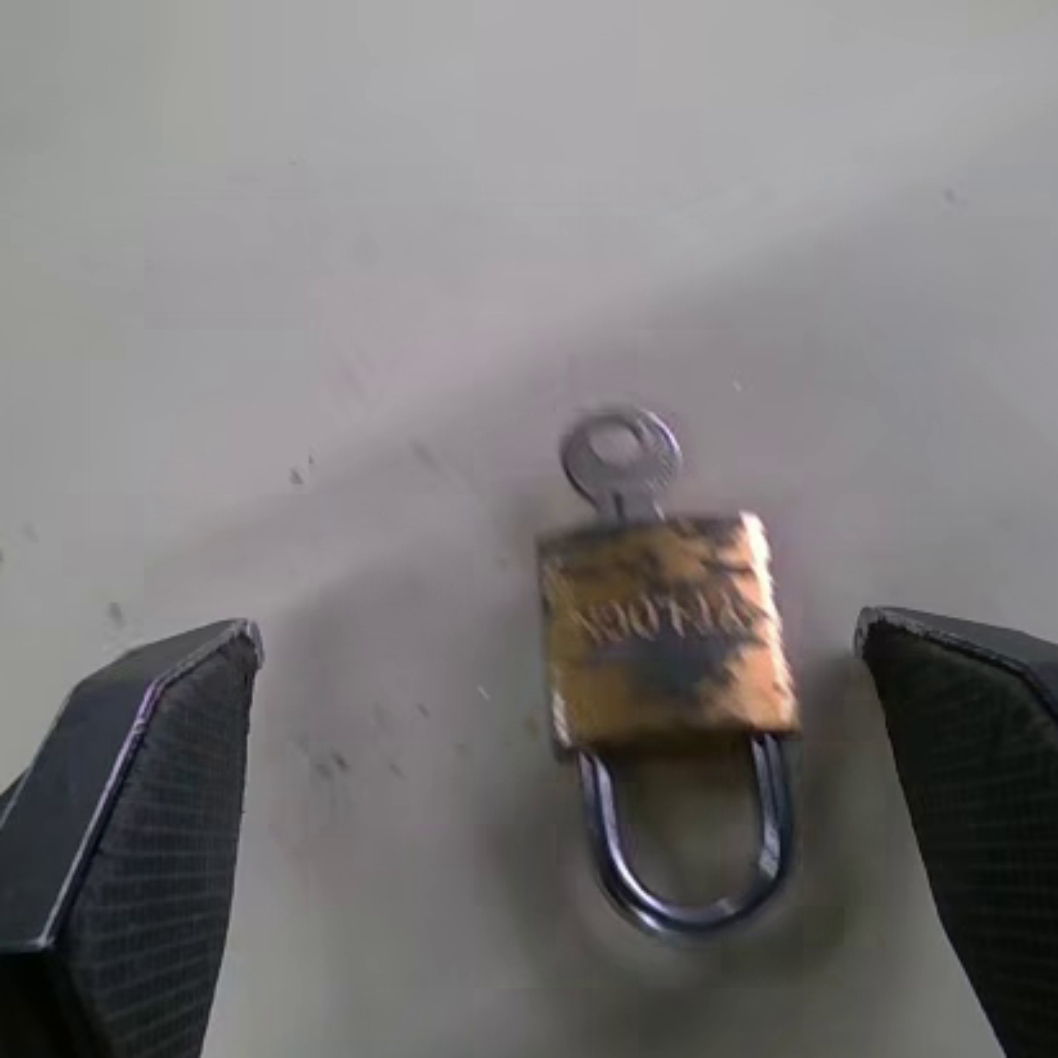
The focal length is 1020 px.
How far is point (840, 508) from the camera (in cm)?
10.8
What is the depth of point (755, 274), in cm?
12.1
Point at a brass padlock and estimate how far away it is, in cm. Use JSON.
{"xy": [668, 665], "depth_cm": 9.7}
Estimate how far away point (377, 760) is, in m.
0.107
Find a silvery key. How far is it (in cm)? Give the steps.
Position in the image: (621, 467)
Endpoints: (562, 462), (680, 462)
Size in pixels = 680 - 562 = 118 px
Actual size ≈ 1.3 cm
Depth = focal length × actual size / size in pixels = 1020 × 1.3 / 118 = 11.2 cm
